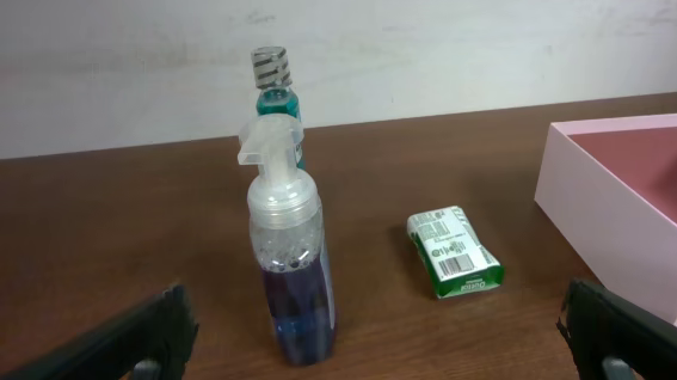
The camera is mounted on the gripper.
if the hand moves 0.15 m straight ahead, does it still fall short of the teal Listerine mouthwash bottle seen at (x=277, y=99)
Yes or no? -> yes
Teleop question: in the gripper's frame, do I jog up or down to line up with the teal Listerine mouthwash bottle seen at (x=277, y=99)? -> down
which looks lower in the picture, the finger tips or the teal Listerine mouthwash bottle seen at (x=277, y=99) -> the finger tips
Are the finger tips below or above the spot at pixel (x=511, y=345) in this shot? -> above
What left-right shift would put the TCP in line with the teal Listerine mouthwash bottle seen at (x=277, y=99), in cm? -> 9.3 cm left
